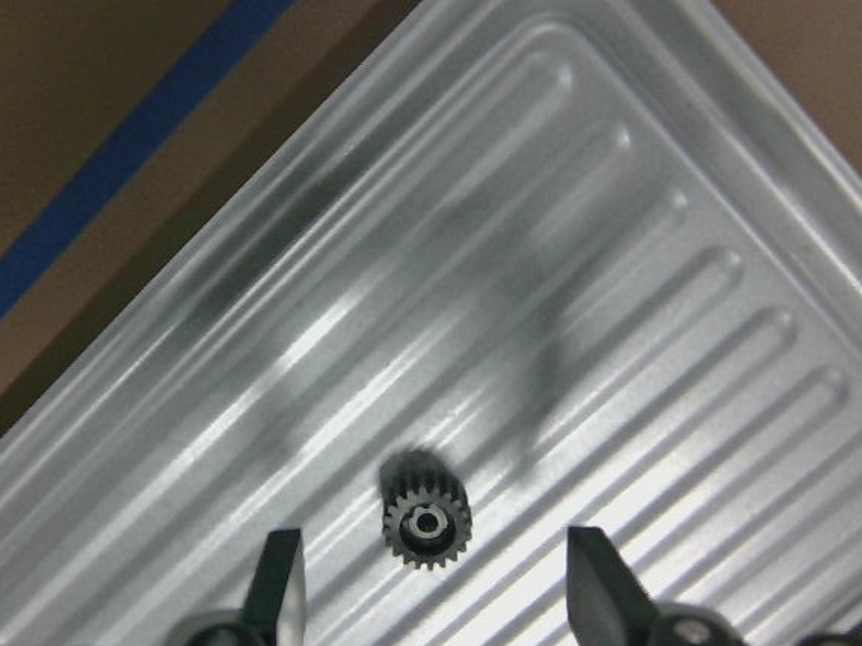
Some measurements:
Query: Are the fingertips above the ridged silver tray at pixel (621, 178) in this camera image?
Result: no
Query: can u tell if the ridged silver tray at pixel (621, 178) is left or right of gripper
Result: right
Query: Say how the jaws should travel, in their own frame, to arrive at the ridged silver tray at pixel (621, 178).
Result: 4.4 cm to the right, then 8.8 cm up, then 1.5 cm forward
